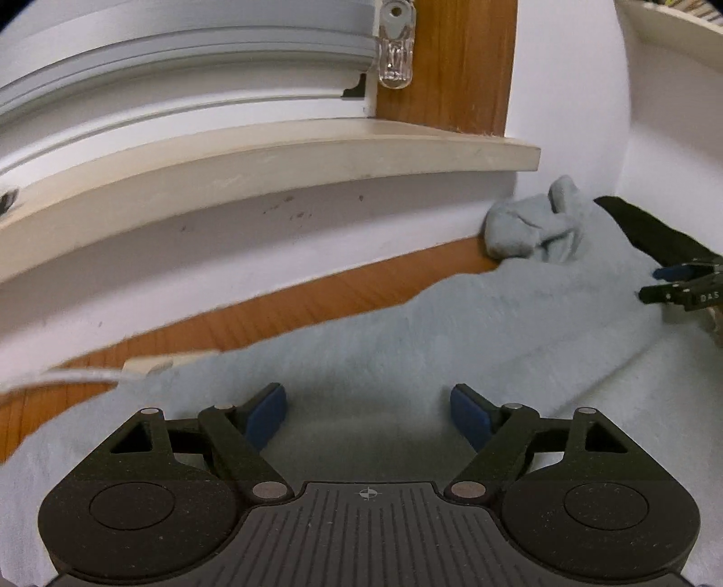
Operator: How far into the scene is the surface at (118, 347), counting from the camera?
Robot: 7.2 inches.
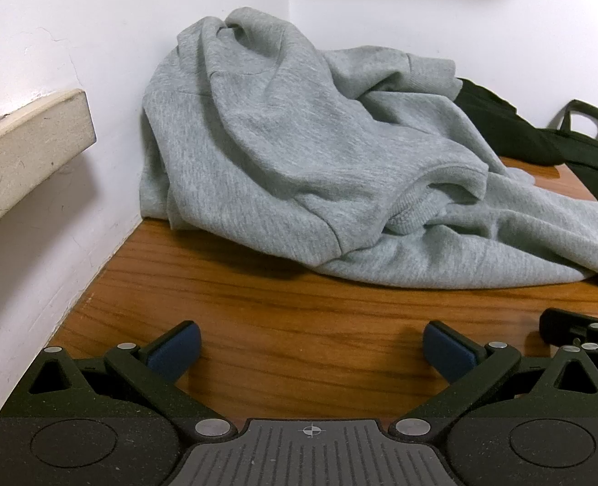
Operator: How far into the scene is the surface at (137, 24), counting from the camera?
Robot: 7.6 inches.
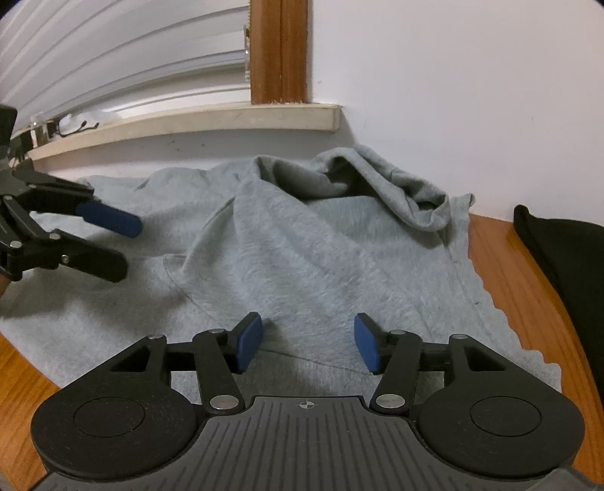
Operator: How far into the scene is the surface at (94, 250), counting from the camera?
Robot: 5.3 inches.
